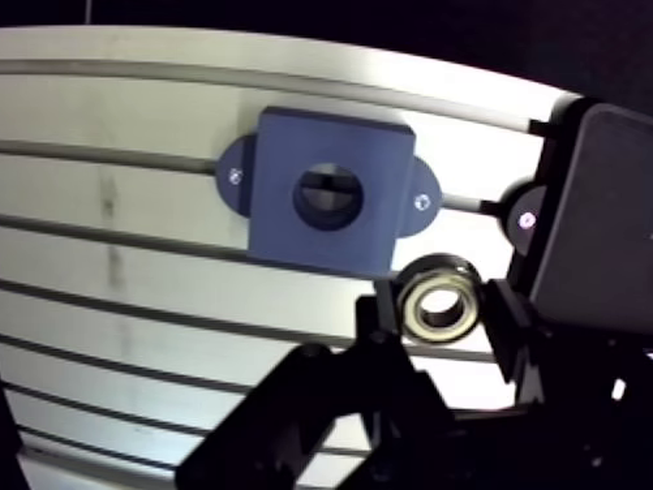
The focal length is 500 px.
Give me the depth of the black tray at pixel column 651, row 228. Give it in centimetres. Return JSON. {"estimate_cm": 26.4}
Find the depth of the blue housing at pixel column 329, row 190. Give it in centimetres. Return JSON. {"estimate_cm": 25.8}
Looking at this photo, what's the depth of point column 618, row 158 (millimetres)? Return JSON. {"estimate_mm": 248}
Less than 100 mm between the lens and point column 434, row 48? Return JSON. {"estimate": false}
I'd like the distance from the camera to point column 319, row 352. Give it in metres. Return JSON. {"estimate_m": 0.128}
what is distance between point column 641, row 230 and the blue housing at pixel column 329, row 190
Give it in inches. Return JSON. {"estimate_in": 7.6}
